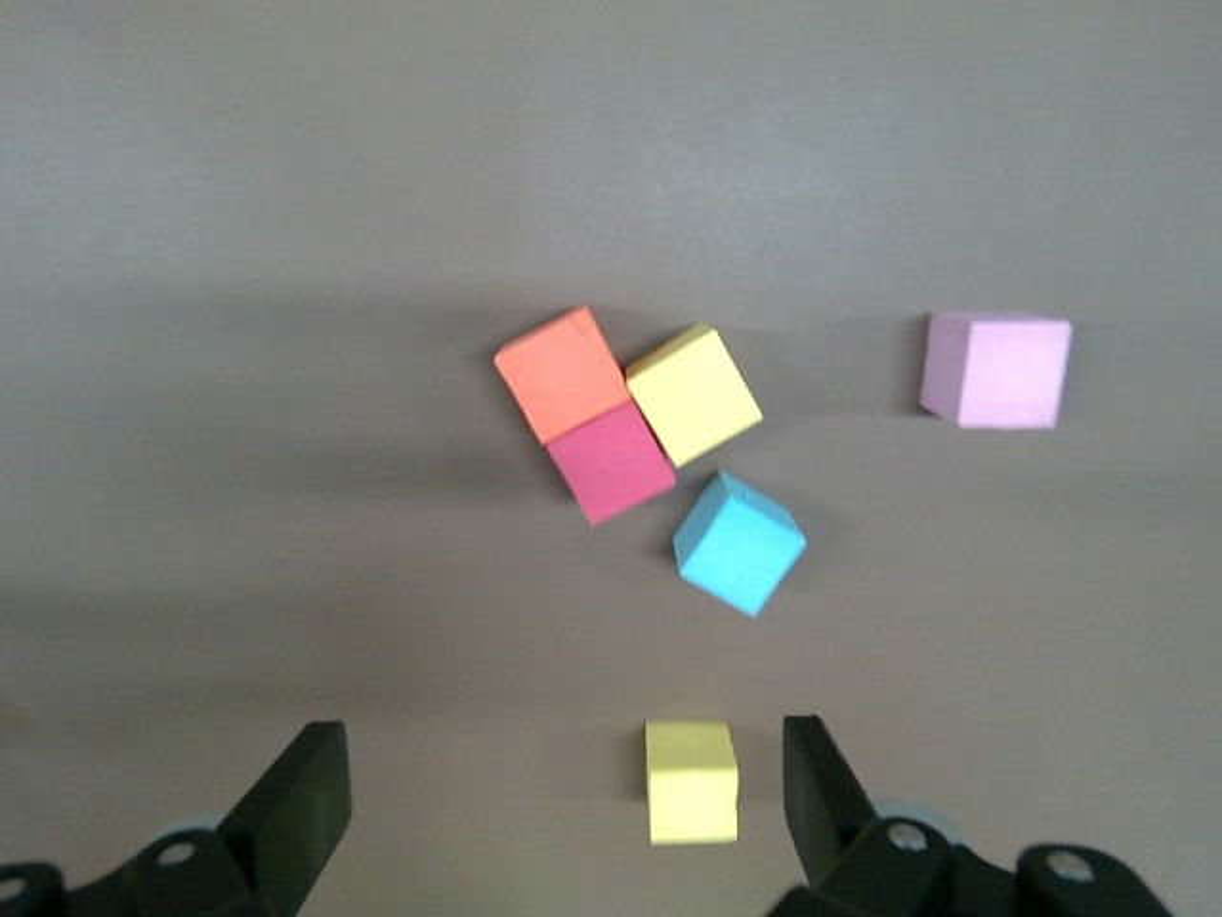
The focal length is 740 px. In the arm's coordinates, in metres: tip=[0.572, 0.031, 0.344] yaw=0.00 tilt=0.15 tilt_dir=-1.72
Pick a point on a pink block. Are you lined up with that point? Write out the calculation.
Pink block: at (613, 463)
Spot straight below the gripper: (603, 430)
Gap right in the picture ≈ 0.006 m
Gap up in the picture ≈ -0.020 m
Picture right, in the arm's axes = (cos(yaw), sin(yaw)) = (cos(0.00), sin(0.00)) = (1.000, 0.000)
Picture up, in the arm's axes = (-sin(yaw), cos(yaw)) = (0.000, 1.000)
Move = gap right × picture right + gap up × picture up = 0.006 × (1.000, 0.000) + (-0.020) × (0.000, 1.000) = (0.006, -0.020) m
Target = tip + move = (0.572, 0.031) + (0.006, -0.020) = (0.578, 0.011) m
Length of the move = √(0.006² + (-0.020)²) = 0.021 m
Lined up (within 0.02 m)? 0.021 ≥ 0.02, so no
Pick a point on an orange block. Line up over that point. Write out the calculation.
Orange block: at (562, 371)
Spot straight below the gripper: (603, 430)
Gap right in the picture ≈ -0.024 m
Gap up in the picture ≈ 0.037 m
Picture right, in the arm's axes = (cos(yaw), sin(yaw)) = (cos(0.00), sin(0.00)) = (1.000, 0.000)
Picture up, in the arm's axes = (-sin(yaw), cos(yaw)) = (0.000, 1.000)
Move = gap right × picture right + gap up × picture up = -0.024 × (1.000, 0.000) + 0.037 × (0.000, 1.000) = (-0.024, 0.037) m
Target = tip + move = (0.572, 0.031) + (-0.024, 0.037) = (0.548, 0.068) m
Length of the move = √((-0.024)² + 0.037²) = 0.044 m
Lined up to begin with (within 0.02 m)? 0.044 ≥ 0.02, so no
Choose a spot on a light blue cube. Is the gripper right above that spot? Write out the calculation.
Light blue cube: at (739, 539)
Spot straight below the gripper: (603, 430)
Gap right in the picture ≈ 0.085 m
Gap up in the picture ≈ -0.070 m
Picture right, in the arm's axes = (cos(yaw), sin(yaw)) = (cos(0.00), sin(0.00)) = (1.000, 0.000)
Picture up, in the arm's axes = (-sin(yaw), cos(yaw)) = (0.000, 1.000)
Move = gap right × picture right + gap up × picture up = 0.085 × (1.000, 0.000) + (-0.070) × (0.000, 1.000) = (0.085, -0.070) m
Target = tip + move = (0.572, 0.031) + (0.085, -0.070) = (0.657, -0.039) m
Length of the move = √(0.085² + (-0.070)²) = 0.110 m
Lined up (within 0.02 m)? 0.110 ≥ 0.02, so no
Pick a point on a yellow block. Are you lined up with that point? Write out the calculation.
Yellow block: at (690, 753)
Spot straight below the gripper: (603, 430)
Gap right in the picture ≈ 0.060 m
Gap up in the picture ≈ -0.249 m
Picture right, in the arm's axes = (cos(yaw), sin(yaw)) = (cos(0.00), sin(0.00)) = (1.000, 0.000)
Picture up, in the arm's axes = (-sin(yaw), cos(yaw)) = (0.000, 1.000)
Move = gap right × picture right + gap up × picture up = 0.060 × (1.000, 0.000) + (-0.249) × (0.000, 1.000) = (0.060, -0.249) m
Target = tip + move = (0.572, 0.031) + (0.060, -0.249) = (0.632, -0.218) m
Length of the move = √(0.060² + (-0.249)²) = 0.256 m
Lined up (within 0.02 m)? 0.256 ≥ 0.02, so no
